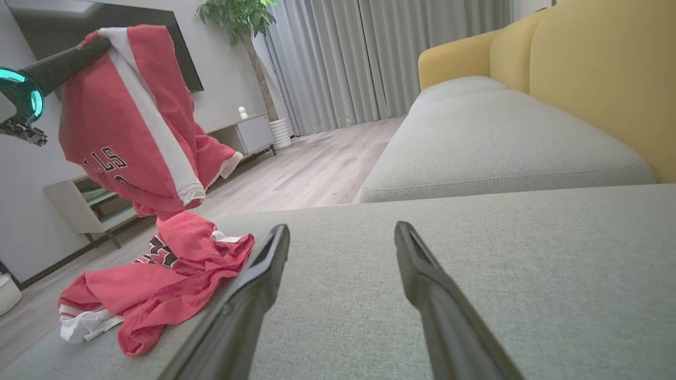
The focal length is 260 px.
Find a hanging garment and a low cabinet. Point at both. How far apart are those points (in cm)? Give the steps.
Hanging garment: at (132, 131), depth ≈ 25.2 cm
Low cabinet: at (253, 131), depth ≈ 286.3 cm
Difference across the image ≈ 108.4 cm
Depth difference = 286.3 − 25.2 = 261.1 cm
Straight-line distance = √(difference across the image² + depth difference²) = √(108.4² + 261.1²) = 282.7 cm
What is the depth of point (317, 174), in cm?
203.1
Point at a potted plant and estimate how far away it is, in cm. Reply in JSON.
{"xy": [238, 16], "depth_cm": 282.5}
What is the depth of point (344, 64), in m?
3.47
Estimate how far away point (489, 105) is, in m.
0.95
